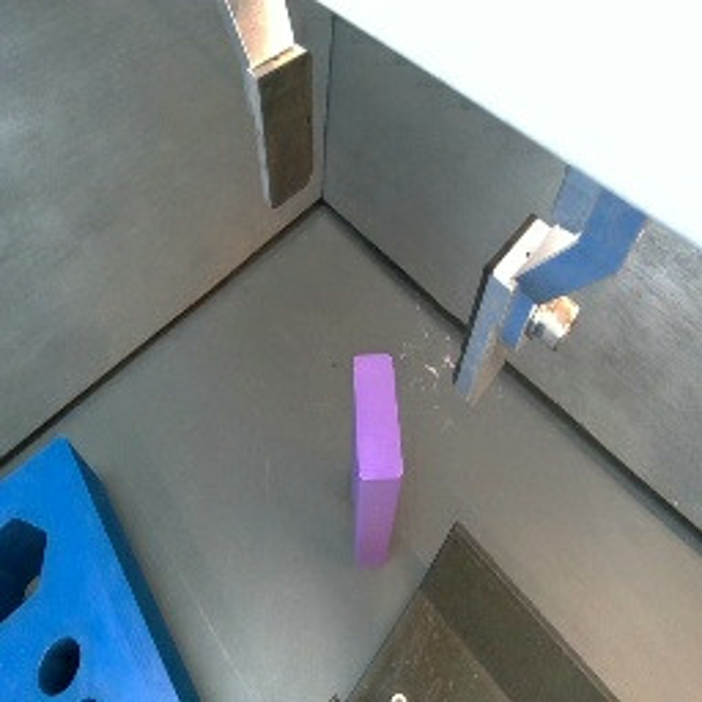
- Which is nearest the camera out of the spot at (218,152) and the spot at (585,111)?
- I'd say the spot at (585,111).
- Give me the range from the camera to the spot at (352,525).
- The depth is 286 mm.
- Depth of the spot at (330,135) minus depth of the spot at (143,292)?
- Estimated 81 mm.
